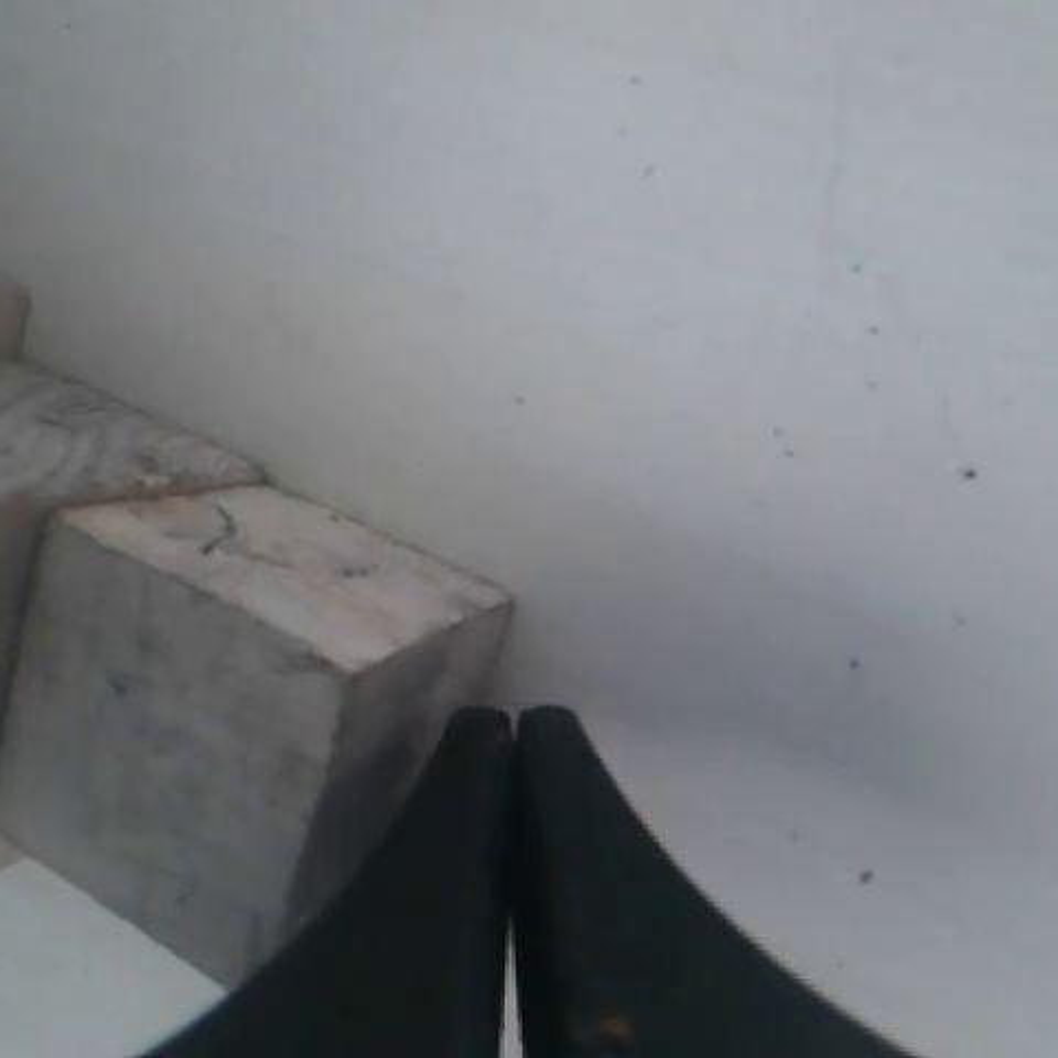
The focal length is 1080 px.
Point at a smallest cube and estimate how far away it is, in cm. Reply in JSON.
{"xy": [243, 671], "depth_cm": 10.5}
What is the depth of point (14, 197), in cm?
16.3
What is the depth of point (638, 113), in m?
0.122
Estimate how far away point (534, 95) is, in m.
0.127
